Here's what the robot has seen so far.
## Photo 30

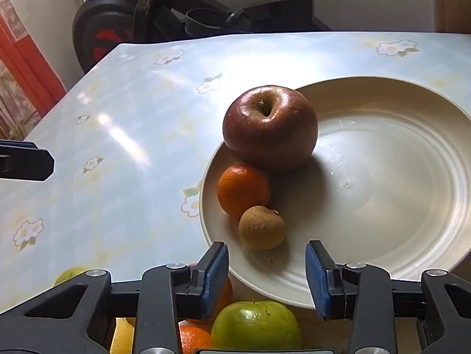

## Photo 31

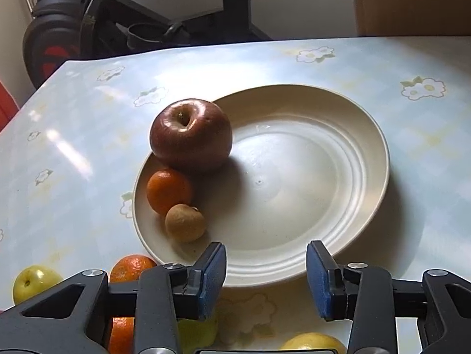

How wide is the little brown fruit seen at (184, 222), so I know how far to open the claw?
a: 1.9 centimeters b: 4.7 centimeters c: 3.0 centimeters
c
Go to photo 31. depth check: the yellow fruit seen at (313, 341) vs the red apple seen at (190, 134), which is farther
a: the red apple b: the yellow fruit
a
